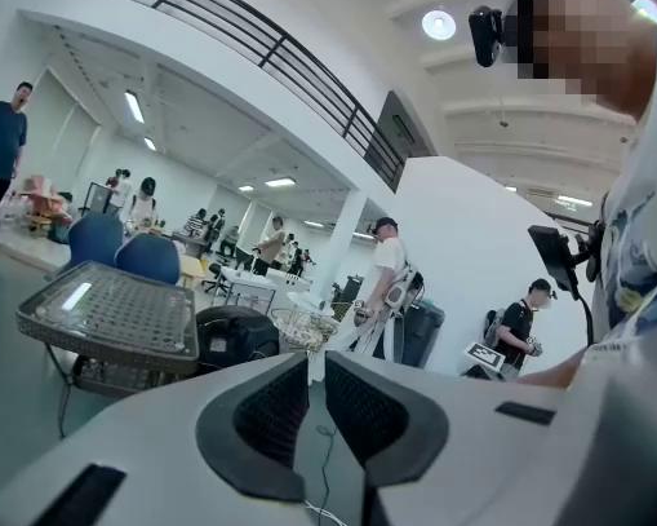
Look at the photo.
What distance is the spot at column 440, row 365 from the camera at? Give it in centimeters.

From where the picture was taken, the spot at column 440, row 365 is about 262.8 centimeters away.

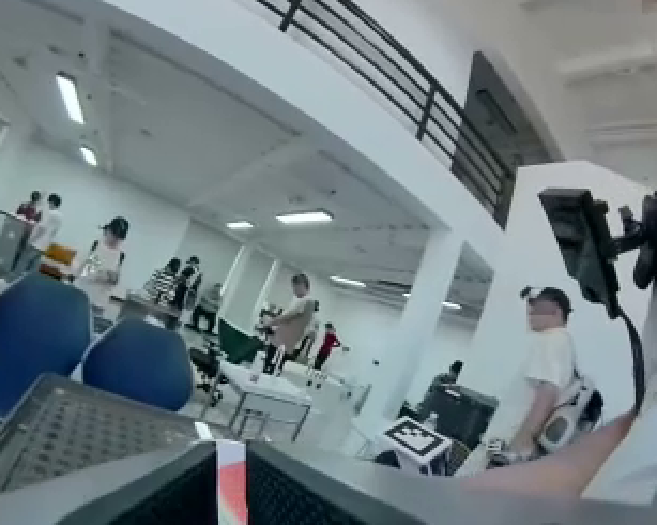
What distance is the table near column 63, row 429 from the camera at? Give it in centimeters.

From where the picture was taken, the table near column 63, row 429 is about 49.5 centimeters away.

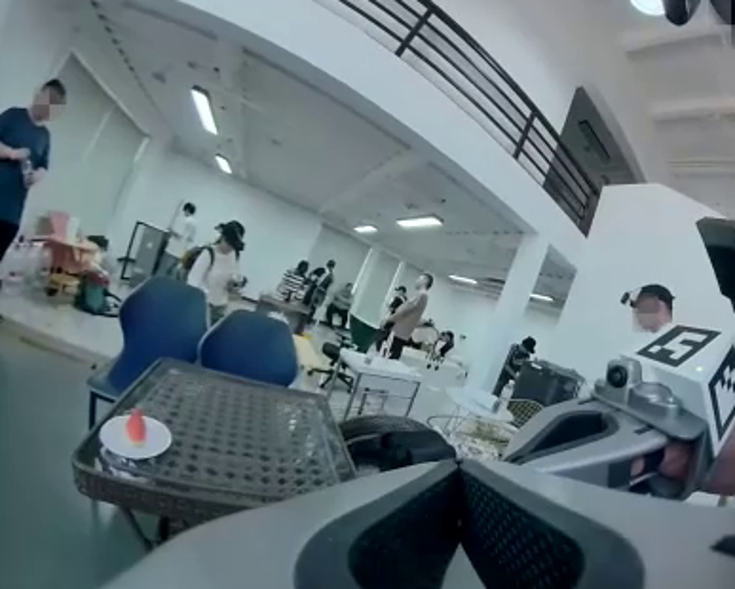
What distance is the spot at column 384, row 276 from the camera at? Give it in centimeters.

From where the picture was taken, the spot at column 384, row 276 is about 590.6 centimeters away.

